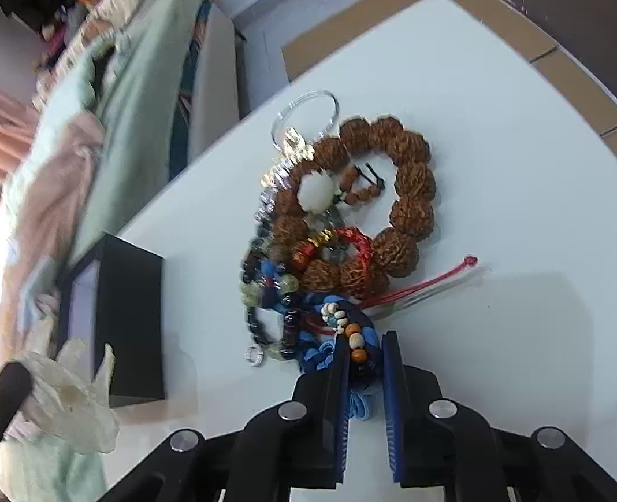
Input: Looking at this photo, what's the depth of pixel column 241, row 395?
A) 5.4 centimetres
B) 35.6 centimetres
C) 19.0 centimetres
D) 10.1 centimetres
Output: C)
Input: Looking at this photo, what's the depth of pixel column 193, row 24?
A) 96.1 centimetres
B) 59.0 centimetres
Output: A)
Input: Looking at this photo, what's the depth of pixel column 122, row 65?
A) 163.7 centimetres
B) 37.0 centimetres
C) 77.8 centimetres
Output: C)
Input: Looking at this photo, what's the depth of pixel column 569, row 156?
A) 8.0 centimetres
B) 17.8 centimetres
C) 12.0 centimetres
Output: C)
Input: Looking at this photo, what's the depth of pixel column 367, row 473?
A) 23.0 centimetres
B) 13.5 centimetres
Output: B)
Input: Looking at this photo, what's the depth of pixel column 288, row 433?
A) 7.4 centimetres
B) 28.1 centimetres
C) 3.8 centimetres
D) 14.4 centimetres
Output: A)
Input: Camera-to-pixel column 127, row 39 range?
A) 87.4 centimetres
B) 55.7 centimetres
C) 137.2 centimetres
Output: A)
